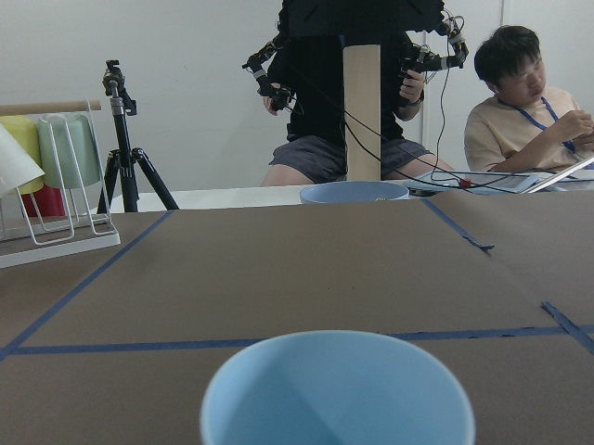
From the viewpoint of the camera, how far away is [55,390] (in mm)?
266

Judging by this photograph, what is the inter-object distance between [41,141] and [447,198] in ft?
1.850

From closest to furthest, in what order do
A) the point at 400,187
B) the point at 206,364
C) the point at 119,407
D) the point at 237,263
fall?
the point at 119,407 → the point at 206,364 → the point at 237,263 → the point at 400,187

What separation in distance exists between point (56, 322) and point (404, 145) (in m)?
1.388

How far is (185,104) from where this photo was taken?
2.379 metres

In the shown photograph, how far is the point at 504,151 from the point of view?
151.8cm

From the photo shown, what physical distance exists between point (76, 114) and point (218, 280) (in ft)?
0.987

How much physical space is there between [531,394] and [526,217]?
37.5 centimetres

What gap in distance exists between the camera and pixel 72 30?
2241 millimetres

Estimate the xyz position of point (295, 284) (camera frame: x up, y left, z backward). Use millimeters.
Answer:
(-55, 2, -399)

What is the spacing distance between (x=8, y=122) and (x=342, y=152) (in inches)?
44.53

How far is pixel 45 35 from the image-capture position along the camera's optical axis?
223.6cm

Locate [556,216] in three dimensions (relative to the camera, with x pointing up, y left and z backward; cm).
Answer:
(1.1, -33.3, -55.5)

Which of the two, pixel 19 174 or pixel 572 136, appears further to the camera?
pixel 572 136

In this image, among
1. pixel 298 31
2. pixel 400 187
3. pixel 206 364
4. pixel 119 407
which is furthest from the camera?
pixel 298 31

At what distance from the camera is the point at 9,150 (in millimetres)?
468

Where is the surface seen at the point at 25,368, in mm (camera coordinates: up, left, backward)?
(-98, 185, -291)

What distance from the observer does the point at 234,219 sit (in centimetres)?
62.8

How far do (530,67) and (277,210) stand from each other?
1.220 meters

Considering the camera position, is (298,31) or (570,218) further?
(298,31)

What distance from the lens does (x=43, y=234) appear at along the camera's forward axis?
22.54 inches

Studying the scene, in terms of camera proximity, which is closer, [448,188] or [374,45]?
[448,188]

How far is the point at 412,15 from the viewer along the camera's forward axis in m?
1.148
